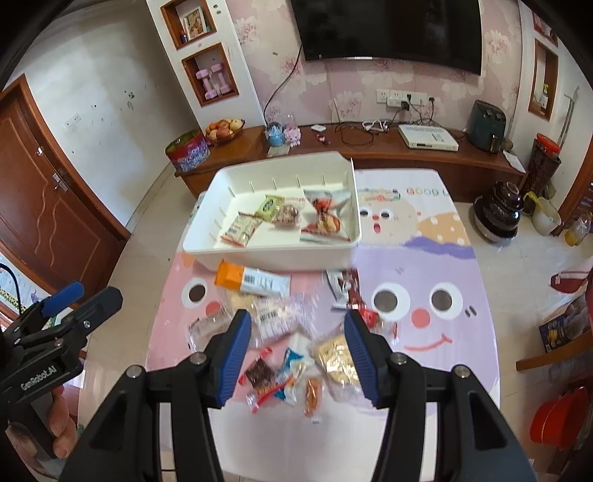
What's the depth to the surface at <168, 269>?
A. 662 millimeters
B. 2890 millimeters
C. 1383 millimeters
C
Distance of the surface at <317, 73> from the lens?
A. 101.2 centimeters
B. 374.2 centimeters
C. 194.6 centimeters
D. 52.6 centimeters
A
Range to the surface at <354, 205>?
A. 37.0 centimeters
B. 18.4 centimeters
A
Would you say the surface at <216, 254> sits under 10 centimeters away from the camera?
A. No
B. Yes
A
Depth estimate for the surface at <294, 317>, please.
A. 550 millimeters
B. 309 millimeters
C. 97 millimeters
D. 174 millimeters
B
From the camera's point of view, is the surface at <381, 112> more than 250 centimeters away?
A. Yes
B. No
B
